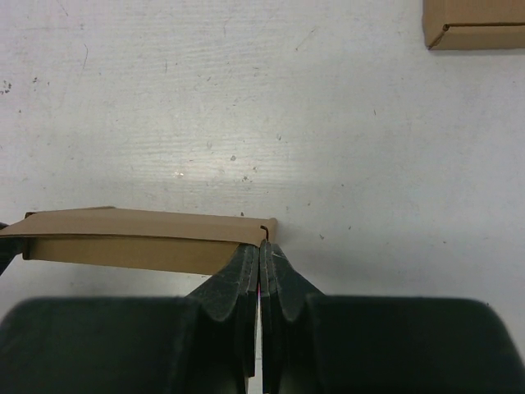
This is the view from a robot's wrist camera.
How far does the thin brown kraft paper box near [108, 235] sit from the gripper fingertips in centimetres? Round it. 8
